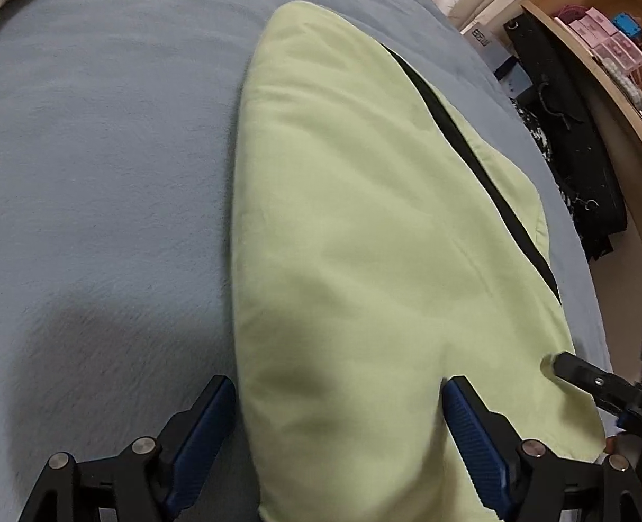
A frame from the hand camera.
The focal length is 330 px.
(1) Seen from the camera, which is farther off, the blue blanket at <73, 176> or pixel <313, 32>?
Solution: pixel <313, 32>
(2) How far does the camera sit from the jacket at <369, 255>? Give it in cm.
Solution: approximately 11.6 cm
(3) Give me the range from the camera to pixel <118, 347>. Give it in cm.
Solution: approximately 10.0 cm
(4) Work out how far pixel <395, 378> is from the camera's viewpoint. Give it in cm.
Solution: approximately 9.8 cm
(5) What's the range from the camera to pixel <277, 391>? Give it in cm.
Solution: approximately 9.1 cm
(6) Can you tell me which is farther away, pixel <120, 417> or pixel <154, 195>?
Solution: pixel <154, 195>
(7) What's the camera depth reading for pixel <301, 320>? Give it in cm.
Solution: approximately 9.6 cm
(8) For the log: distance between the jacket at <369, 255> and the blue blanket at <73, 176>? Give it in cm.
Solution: approximately 13.7 cm
